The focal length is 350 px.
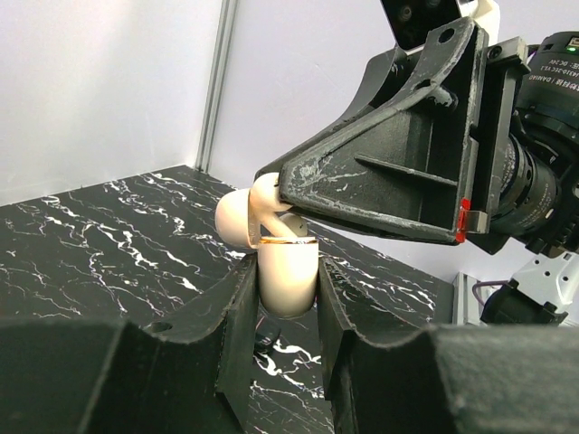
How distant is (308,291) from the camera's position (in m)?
0.124

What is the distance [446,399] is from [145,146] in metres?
0.873

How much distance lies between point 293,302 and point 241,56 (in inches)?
34.58

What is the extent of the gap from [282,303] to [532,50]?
222 mm

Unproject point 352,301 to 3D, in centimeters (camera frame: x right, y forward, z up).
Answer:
(1.6, 9.4, -2.2)

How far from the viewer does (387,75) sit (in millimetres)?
181

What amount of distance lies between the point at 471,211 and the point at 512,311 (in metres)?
0.389

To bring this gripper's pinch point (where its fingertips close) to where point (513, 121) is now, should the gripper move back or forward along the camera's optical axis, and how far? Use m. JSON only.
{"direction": "forward", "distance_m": 0.059}

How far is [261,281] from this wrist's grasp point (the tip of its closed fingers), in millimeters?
25

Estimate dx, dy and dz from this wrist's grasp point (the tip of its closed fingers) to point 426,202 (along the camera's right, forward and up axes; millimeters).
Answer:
(63, 9, 28)

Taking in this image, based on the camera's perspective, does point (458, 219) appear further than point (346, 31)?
No

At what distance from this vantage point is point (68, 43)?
0.568 m

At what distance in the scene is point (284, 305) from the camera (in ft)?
0.402

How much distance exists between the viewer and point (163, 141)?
85.7 cm

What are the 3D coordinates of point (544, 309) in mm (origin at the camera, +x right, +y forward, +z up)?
(315, 433, -111)

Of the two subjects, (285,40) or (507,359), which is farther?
(285,40)

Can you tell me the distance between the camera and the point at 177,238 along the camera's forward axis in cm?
63.1

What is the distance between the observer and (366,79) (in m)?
0.196

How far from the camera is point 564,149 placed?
21.5 centimetres

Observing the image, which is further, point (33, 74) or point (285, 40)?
point (285, 40)

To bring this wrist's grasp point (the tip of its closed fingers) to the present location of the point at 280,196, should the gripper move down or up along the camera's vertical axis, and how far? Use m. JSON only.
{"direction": "up", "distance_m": 0.027}

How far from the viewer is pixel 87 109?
0.646 m

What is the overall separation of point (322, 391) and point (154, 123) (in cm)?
67.5

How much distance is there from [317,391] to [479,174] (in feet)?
1.147

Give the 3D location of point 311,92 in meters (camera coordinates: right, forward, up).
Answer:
(0.049, 0.824, 0.299)

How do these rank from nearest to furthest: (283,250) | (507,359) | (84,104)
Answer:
(507,359) < (283,250) < (84,104)

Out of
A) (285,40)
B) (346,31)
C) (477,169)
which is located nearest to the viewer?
(477,169)
